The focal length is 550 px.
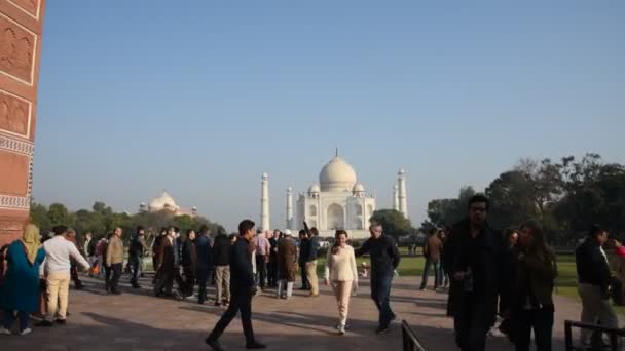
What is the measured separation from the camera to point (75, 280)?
1266cm

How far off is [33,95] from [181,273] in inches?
195

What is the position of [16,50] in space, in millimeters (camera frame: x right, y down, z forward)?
(-4533, -1915, 8414)

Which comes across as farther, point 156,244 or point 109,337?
point 156,244

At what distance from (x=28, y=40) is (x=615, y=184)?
31.8 meters

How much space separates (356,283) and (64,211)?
5018 centimetres

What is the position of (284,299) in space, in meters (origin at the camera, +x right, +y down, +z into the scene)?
(-0.58, 2.55, 11.29)

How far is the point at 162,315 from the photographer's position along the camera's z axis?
886cm

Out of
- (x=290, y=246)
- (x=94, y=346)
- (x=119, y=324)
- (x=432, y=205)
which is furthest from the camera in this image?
(x=432, y=205)

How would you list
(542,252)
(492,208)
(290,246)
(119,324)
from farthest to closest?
(492,208) > (290,246) > (119,324) > (542,252)

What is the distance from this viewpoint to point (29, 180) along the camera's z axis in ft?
28.3

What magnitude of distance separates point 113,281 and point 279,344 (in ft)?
21.2

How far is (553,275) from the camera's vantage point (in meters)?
5.05

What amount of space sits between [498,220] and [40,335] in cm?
4068

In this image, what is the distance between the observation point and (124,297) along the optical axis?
1131 centimetres

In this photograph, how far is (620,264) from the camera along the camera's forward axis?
6.85 meters

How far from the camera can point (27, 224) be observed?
7.94 meters

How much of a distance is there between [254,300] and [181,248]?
2.55 meters

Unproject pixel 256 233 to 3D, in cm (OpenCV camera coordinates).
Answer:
(-135, 140, 1326)

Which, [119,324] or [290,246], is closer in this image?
[119,324]

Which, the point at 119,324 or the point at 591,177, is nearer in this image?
the point at 119,324

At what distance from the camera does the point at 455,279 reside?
410 centimetres

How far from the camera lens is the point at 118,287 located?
13.0m
